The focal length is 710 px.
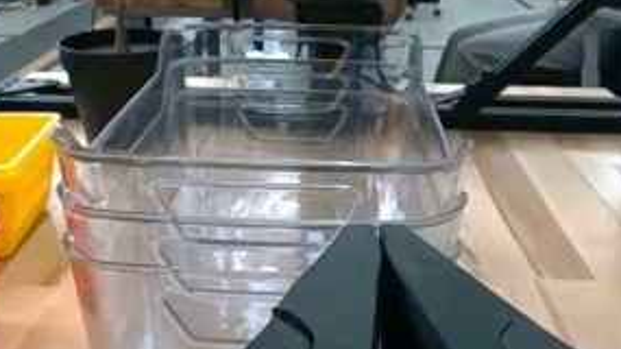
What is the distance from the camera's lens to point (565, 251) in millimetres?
523

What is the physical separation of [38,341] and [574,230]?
39.6 cm

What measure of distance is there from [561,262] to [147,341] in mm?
322

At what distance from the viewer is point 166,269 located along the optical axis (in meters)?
0.290

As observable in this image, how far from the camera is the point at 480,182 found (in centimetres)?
64.5

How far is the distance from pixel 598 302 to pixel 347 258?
16.49 inches

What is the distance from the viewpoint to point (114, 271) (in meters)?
0.292

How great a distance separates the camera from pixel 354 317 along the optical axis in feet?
0.243

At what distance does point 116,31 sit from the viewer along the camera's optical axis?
2.295ft

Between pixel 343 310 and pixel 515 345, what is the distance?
0.018 metres

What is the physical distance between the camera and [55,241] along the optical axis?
0.528 m

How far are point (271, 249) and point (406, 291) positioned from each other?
0.649 feet

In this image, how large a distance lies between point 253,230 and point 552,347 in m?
0.213

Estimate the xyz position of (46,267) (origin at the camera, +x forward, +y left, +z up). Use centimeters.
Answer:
(49.4, 18.2, -6.4)

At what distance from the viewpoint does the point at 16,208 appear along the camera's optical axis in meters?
0.493

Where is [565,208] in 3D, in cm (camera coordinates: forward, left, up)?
(59.1, -21.4, -2.8)

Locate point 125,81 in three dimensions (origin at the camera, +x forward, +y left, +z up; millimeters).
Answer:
(657, 172, 86)

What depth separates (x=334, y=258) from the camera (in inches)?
3.61
